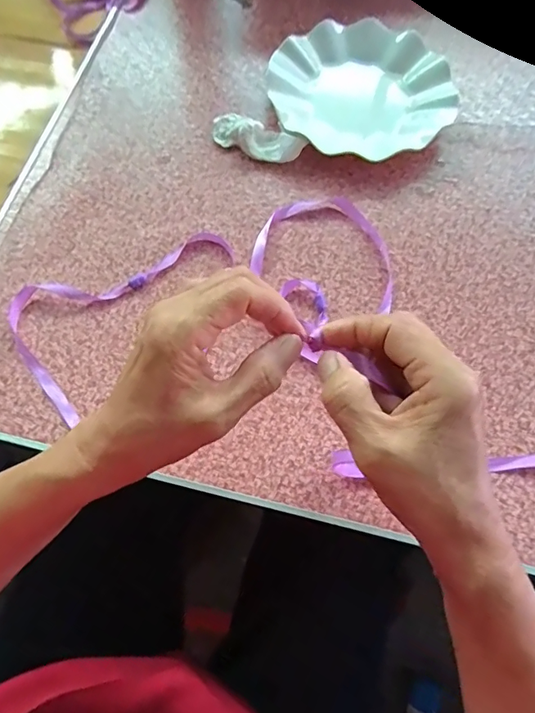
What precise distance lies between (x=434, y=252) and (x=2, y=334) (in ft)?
1.250

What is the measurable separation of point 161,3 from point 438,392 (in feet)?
1.856

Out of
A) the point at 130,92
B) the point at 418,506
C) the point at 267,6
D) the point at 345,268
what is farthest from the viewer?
the point at 267,6

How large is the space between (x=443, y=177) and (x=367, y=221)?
0.309 ft

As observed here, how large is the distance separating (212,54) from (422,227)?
29.9cm

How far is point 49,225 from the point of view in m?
0.423

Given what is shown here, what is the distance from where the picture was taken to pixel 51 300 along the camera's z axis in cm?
40.0

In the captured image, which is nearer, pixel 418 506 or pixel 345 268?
pixel 418 506

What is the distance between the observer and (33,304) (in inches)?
15.62

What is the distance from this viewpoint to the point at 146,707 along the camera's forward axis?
315 mm

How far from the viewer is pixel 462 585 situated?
0.222m

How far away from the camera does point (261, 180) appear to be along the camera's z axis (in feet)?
1.467

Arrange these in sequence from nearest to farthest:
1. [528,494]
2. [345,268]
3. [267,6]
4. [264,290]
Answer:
[264,290] < [528,494] < [345,268] < [267,6]

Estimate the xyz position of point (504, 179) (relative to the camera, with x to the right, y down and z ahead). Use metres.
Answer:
(0.231, -0.173, 0.453)

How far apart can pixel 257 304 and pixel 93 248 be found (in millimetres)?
246

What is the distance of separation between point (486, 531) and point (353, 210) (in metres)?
0.311

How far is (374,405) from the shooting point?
8.93 inches

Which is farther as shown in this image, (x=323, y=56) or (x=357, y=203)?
(x=323, y=56)

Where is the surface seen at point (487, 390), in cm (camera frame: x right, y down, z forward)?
(17.8, 2.7, 37.6)

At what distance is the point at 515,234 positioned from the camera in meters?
0.430

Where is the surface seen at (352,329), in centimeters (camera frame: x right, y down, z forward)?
(4.5, -1.4, 24.6)

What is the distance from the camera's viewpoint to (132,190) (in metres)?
0.441

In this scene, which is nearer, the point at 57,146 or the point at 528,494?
the point at 528,494
